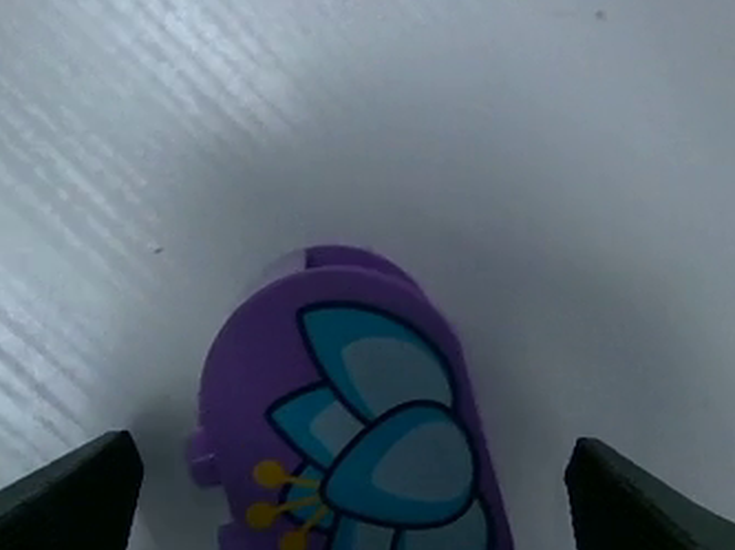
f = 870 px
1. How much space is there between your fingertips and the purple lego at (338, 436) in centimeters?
approx. 2.9 cm
